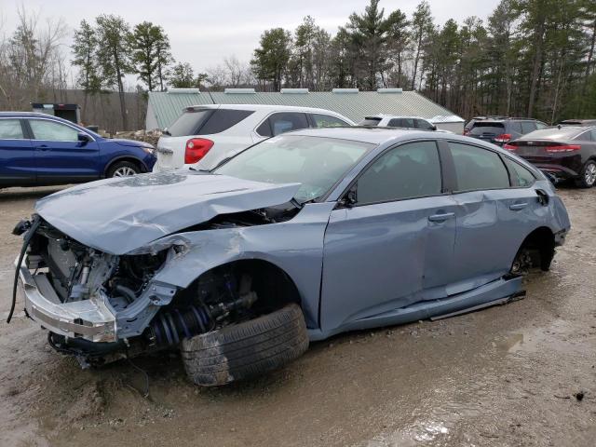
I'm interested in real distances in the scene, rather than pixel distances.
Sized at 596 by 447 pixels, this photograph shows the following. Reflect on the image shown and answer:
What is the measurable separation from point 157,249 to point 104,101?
55.6 meters

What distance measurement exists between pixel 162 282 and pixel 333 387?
4.27 feet

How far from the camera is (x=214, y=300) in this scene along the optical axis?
9.61 ft

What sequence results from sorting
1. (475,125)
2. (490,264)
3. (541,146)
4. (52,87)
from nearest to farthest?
(490,264) < (541,146) < (475,125) < (52,87)

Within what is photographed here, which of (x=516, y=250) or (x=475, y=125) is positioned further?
(x=475, y=125)

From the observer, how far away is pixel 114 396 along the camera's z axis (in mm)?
2857

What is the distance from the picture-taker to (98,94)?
50.4 metres

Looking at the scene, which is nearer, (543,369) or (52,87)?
(543,369)

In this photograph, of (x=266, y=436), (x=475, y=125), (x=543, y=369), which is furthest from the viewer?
(x=475, y=125)

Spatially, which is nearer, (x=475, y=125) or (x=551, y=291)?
(x=551, y=291)

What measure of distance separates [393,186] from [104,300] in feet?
7.03

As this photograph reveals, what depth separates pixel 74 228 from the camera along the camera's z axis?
2.71m

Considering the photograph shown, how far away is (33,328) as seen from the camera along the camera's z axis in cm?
381

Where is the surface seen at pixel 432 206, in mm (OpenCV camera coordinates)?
(1032, -132, 3688)

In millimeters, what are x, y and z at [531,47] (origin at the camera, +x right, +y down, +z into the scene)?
(22369, -16922, 46094)

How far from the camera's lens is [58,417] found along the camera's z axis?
267 centimetres

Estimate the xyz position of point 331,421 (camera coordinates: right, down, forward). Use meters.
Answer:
(0.19, 1.11, 2.70)

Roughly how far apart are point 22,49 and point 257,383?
3883 centimetres

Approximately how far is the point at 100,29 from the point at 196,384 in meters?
52.3

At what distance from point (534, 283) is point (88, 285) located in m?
4.42

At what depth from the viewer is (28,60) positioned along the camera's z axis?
33.7m

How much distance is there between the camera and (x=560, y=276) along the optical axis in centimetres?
539

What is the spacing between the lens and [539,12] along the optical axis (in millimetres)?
42438
